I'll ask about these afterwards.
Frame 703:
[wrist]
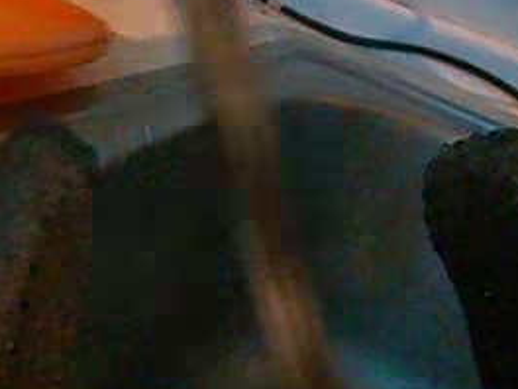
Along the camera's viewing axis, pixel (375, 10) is 521 mm out.
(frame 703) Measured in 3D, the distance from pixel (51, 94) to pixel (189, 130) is 60 mm.
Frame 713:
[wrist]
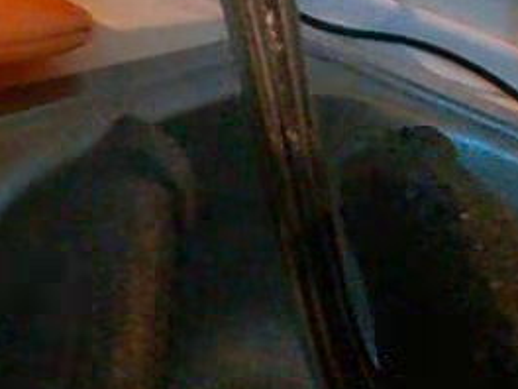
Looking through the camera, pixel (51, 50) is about 279 mm away.
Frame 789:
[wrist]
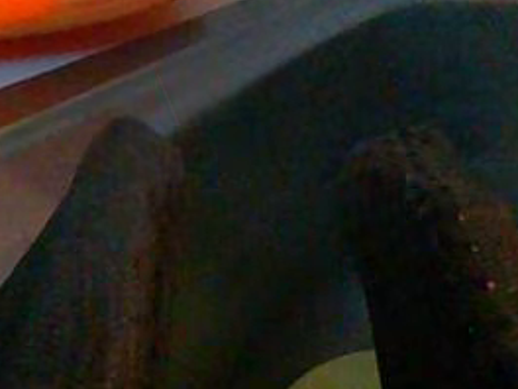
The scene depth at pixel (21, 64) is 218 mm.
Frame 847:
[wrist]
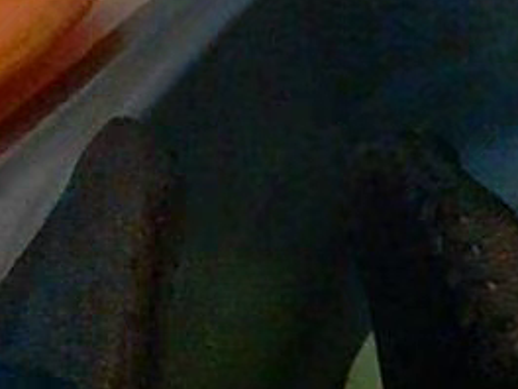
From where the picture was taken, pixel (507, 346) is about 67 mm away.
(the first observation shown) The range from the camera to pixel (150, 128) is 294 mm.
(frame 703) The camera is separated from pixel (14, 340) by 68 mm.
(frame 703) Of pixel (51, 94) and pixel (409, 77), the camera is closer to pixel (51, 94).
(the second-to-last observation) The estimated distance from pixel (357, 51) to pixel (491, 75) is 95 mm.
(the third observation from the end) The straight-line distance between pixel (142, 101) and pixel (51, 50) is 45 mm.
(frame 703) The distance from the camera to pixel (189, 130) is 316 mm.
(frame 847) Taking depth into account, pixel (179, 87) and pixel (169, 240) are 161 mm apart.
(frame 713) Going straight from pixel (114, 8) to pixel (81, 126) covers 164 mm.
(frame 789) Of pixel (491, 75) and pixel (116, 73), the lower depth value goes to pixel (116, 73).
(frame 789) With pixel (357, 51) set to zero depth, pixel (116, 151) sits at -226 mm.
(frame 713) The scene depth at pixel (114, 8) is 411 mm.
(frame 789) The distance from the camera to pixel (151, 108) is 212 mm.
